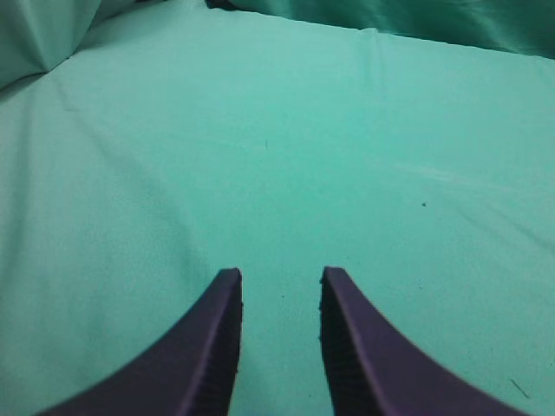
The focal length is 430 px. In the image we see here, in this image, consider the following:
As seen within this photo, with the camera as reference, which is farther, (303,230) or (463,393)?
(303,230)

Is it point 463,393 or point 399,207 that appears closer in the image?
point 463,393

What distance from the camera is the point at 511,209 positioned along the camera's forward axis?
356 millimetres

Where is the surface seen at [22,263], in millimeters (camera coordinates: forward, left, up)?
(280, 166, -46)

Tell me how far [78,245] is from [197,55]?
0.299 m

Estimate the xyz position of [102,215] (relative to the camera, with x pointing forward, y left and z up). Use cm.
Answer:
(31.7, 12.9, -1.6)

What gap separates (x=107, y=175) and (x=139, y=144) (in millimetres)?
47

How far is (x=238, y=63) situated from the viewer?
1.665ft

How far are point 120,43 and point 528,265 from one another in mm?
480

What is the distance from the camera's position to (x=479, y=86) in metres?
0.518

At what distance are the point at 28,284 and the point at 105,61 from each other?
0.985 feet

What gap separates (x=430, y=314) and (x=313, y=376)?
0.291 feet

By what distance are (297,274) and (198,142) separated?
0.169 meters

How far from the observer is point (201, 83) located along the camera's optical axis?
0.468m

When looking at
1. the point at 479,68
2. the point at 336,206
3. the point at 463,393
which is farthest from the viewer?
the point at 479,68

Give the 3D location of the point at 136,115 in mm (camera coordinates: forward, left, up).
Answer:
(415, 137, 76)

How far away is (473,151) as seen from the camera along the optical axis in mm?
418

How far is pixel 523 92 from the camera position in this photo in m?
0.516

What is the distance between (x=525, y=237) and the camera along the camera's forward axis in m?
0.332

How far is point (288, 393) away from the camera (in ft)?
0.749

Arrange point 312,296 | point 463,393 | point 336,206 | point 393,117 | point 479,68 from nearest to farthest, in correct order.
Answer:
1. point 463,393
2. point 312,296
3. point 336,206
4. point 393,117
5. point 479,68

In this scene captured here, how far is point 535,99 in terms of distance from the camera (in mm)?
506

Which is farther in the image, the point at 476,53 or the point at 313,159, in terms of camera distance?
the point at 476,53
